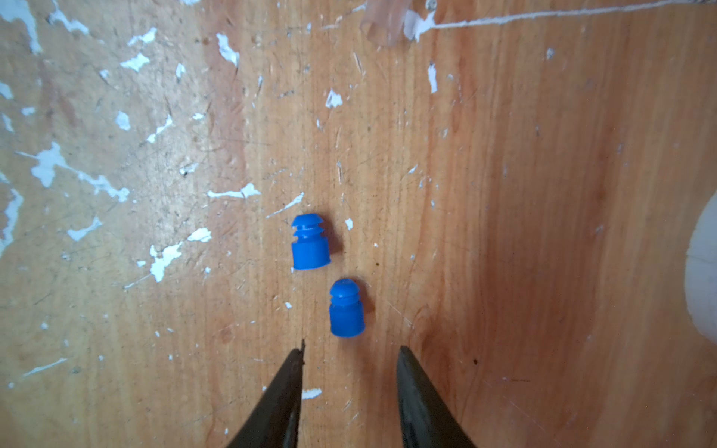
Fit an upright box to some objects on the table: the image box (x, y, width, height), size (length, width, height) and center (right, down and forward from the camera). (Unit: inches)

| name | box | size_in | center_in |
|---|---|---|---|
| blue plastic plug | [292, 214, 39, 56] | [0.8, 0.6, 0.6] | [-0.8, 0.2, 4.3] |
| blue plastic plug | [329, 279, 36, 59] | [0.9, 0.6, 0.6] | [-0.2, 1.4, 4.7] |

